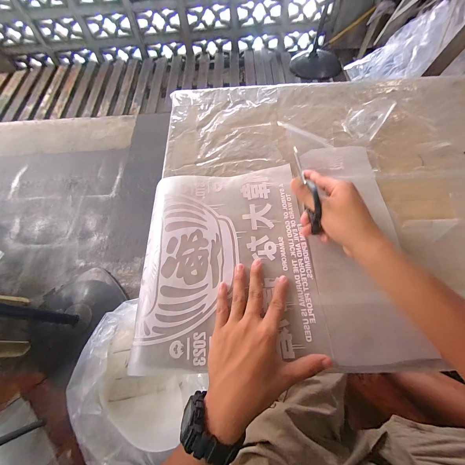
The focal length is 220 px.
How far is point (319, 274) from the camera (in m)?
0.324
